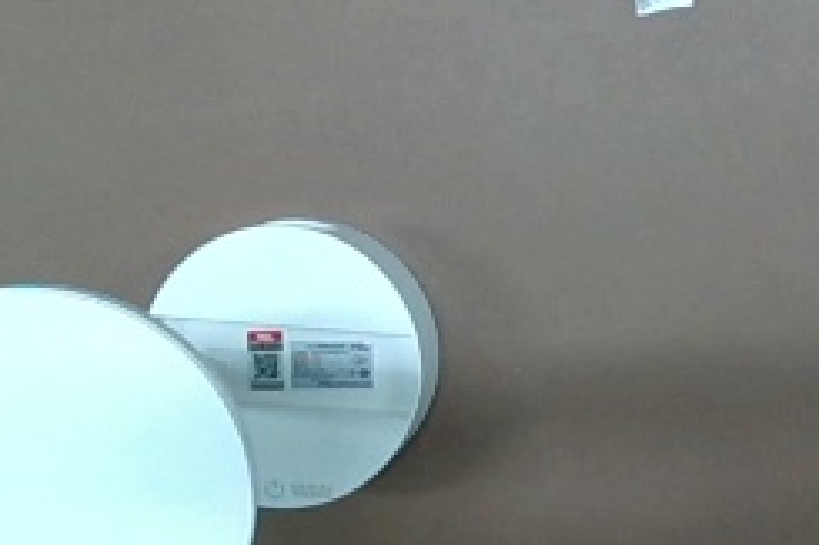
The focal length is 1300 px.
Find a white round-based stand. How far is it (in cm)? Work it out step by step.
Position in the image: (312, 322)
Edge pixels: (247, 228), (380, 468)
Span in pixels = √((380 − 247)² + (468 − 228)²) = 274 px
Actual span ≈ 11.2 cm
Distance from the camera = focal length × actual span / span in pixels = 1300 × 11.2 / 274 = 53.1 cm
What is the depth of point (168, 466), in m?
0.345
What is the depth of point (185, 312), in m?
0.532
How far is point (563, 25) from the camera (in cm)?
54.1
